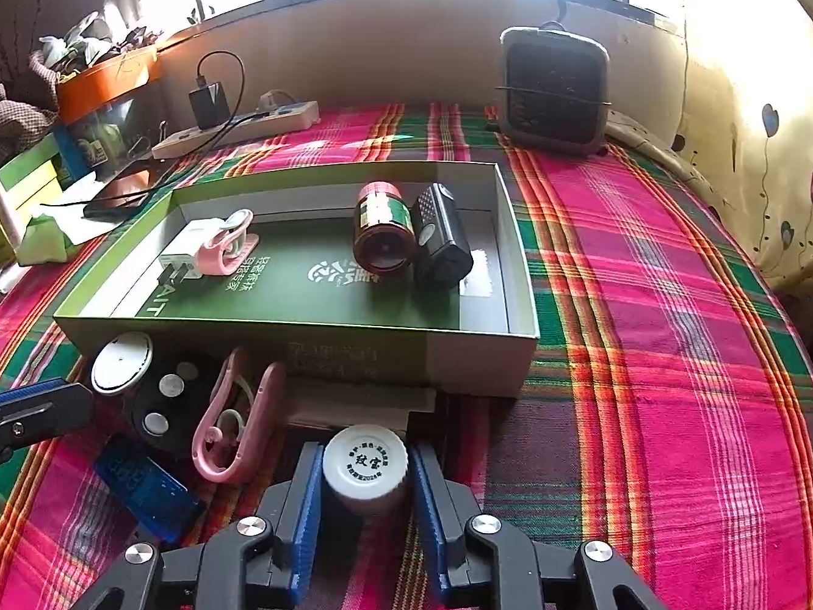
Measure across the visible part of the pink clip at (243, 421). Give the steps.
Actual size ≈ 2.4 cm
Edges: (208, 406), (271, 433)
Size in pixels = √((271 − 208)² + (433 − 406)²) = 69 px
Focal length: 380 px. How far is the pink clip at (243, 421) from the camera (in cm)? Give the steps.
Distance = focal length × actual size ÷ size in pixels = 380 × 2.4 ÷ 69 = 13.2 cm
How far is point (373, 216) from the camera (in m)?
0.176
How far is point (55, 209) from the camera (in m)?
0.265
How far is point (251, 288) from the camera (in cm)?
20.1
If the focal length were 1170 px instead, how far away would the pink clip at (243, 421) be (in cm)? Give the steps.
Distance = focal length × actual size ÷ size in pixels = 1170 × 2.4 ÷ 69 = 40.7 cm
